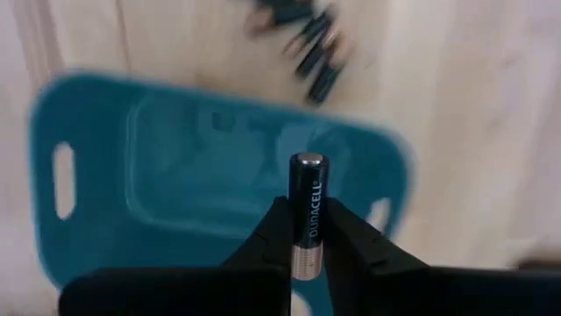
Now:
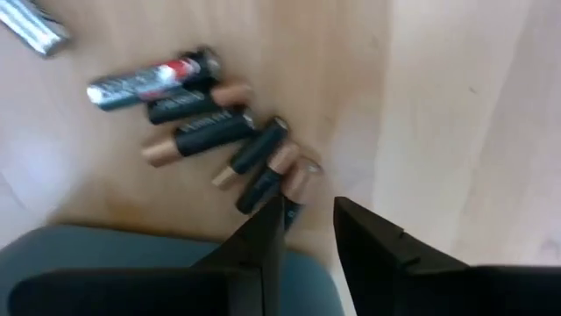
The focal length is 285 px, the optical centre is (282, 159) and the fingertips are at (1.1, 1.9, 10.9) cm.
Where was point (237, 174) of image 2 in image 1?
[305, 42]
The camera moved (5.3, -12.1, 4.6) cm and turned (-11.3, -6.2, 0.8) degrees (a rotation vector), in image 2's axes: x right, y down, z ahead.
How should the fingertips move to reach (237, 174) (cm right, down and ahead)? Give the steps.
Same point in image 1: (305, 42)
Lens distortion: small
With the camera's turn undone = (305, 42) rotated by (11.3, 6.2, -0.8) degrees = (339, -34)
Shift in y = -34 - 174 = -208 px
Pixels from centre = -34 - 159 = -193 px
Depth = (focal length * move down - pixels from centre * move ahead) / shift = (285 * (-12.1) - (-193) * 4.6) / (-208) = (-3448.5 - (-887.8)) / (-208) = -2560.7 / (-208) = 12.3 cm
Right of the camera = (x - centre x) * depth / focal length = (237 - 282) * 12.3 / 285 = -1.9 cm
Down from the camera = (y - centre y) * depth / focal length = (174 - 159) * 12.3 / 285 = 0.6 cm
Offset = (right, down, depth) - fingertips = (-1.9, 0.6, 12.3) - (1.1, 1.9, 10.9) = (-3.0, -1.3, 1.4) cm
Between the fingers? no
